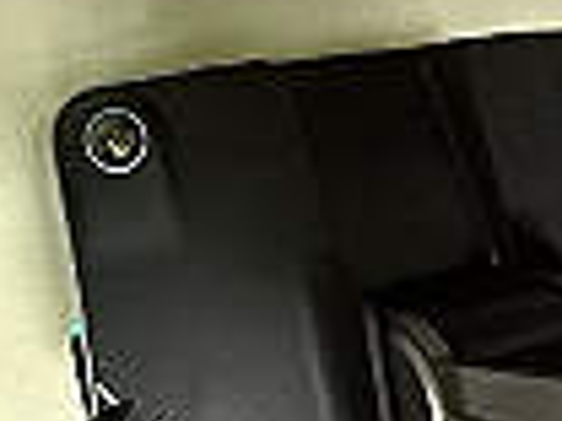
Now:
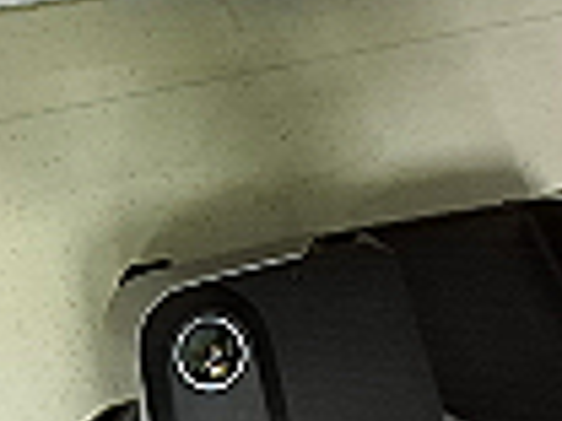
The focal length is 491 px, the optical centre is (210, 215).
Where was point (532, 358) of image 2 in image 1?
[405, 173]
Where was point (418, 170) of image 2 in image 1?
[345, 39]
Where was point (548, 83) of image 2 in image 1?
out of view
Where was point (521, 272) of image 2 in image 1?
[406, 103]
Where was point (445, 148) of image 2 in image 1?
[372, 19]
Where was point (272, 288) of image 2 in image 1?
[175, 94]
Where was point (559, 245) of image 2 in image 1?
[440, 80]
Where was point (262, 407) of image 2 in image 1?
[162, 191]
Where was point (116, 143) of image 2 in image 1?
out of view
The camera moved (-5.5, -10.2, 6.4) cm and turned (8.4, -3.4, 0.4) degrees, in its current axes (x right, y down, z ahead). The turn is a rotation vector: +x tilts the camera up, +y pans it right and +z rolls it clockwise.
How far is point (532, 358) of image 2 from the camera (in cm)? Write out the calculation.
Match in image 1: (405, 173)
Lens distortion: small
Corrected for the turn = (405, 173) rotated by (-8.4, 3.4, -0.4) degrees = (439, 243)
Parallax in y = 243 - 358 = -115 px
Pixels from centre = 243 - 215 = 28 px
Depth = (focal length * move down - pixels from centre * move ahead) / parallax = (491 * (-10.2) - 28 * 6.4) / (-115) = (-5008.2 - 179.2) / (-115) = -5187.4 / (-115) = 45.1 cm
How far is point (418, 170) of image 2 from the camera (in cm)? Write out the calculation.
Match in image 1: (345, 39)
Lens distortion: small
Corrected for the turn = (345, 39) rotated by (-8.4, 3.4, -0.4) degrees = (370, 113)
Parallax in y = 113 - 170 = -57 px
Pixels from centre = 113 - 215 = -102 px
Depth = (focal length * move down - pixels from centre * move ahead) / parallax = (491 * (-10.2) - (-102) * 6.4) / (-57) = (-5008.2 - (-652.8)) / (-57) = -4355.4 / (-57) = 76.4 cm
